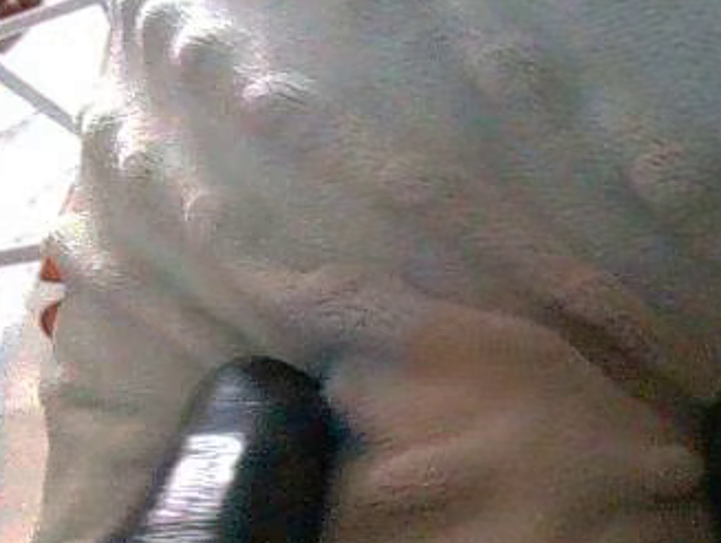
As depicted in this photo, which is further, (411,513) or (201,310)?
(201,310)

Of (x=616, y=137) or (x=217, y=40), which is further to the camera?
(x=217, y=40)

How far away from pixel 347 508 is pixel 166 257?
0.148 feet

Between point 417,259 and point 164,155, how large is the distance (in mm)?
38

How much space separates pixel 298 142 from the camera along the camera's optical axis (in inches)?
3.90

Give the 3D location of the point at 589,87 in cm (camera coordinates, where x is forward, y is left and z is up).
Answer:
(8.5, -2.2, 1.7)

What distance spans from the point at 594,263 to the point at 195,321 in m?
0.050

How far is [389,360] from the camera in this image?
0.094m

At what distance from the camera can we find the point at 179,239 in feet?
0.375

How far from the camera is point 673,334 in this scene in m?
0.089

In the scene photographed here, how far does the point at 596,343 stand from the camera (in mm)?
91

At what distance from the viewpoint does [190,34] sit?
0.111m

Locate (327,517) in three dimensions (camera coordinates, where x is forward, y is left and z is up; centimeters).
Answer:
(8.6, 0.3, -2.4)

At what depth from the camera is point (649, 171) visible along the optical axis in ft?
0.274

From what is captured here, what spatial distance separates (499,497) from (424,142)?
3.7 cm

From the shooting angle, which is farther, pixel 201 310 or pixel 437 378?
pixel 201 310

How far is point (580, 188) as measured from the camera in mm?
89

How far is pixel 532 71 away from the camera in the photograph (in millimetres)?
87

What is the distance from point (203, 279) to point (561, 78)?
5.0 cm

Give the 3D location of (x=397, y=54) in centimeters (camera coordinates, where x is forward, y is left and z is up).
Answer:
(9.5, -0.4, 2.2)
